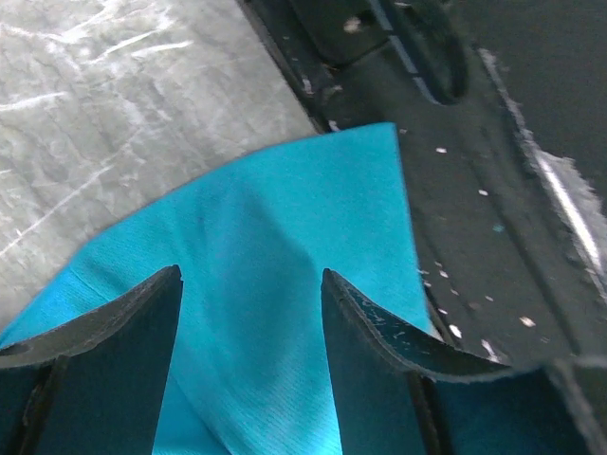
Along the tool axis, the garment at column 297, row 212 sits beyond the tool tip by 1 inch.
